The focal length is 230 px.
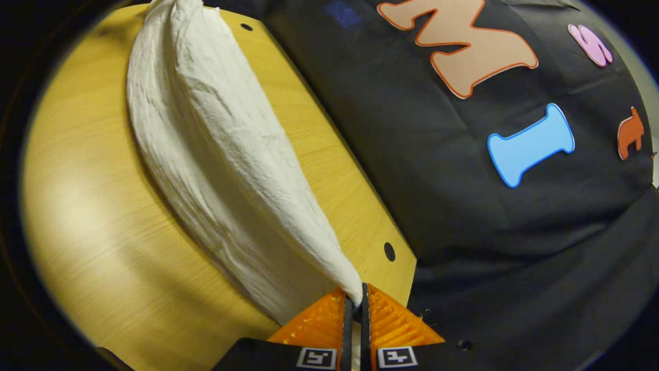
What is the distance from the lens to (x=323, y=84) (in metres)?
0.57

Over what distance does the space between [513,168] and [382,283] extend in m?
0.46

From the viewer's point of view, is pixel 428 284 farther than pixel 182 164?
Yes

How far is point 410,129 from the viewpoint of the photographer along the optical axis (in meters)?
0.51

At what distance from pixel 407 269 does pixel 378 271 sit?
0.623ft

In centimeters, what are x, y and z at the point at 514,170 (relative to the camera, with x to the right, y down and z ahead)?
(46.6, -5.0, 41.5)

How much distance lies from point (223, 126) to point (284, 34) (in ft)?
2.29

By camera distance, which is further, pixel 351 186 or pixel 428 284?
pixel 428 284

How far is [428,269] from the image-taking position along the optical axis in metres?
0.67

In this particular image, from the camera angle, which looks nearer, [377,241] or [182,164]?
[182,164]

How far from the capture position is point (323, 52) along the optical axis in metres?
0.53

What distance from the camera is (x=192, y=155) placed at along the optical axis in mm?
117

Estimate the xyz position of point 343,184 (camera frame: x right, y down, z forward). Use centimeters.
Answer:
(3.1, -0.2, 50.1)

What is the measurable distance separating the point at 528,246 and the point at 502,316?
11.41 inches

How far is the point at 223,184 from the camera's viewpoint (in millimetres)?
121

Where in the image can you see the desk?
(91, 243)

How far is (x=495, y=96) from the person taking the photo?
1.195ft

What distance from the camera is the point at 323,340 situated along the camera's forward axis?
63 mm
